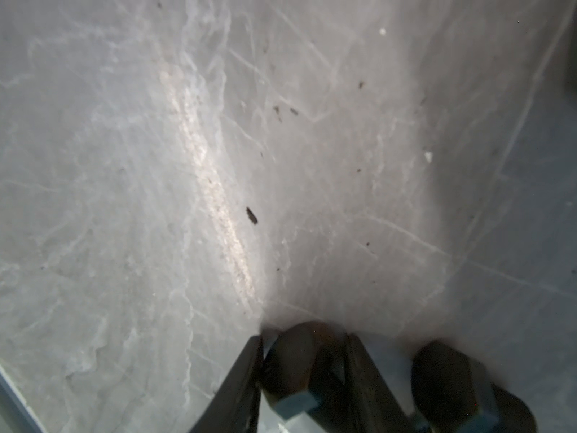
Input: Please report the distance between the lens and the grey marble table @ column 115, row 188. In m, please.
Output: 0.090 m
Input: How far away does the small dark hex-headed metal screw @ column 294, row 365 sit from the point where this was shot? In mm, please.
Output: 81 mm
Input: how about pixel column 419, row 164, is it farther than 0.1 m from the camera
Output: no
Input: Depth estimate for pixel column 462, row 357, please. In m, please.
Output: 0.078 m
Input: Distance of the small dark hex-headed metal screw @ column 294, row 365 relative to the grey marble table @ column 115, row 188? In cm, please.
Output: 8.4 cm
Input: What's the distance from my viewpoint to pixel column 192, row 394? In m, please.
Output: 0.114 m
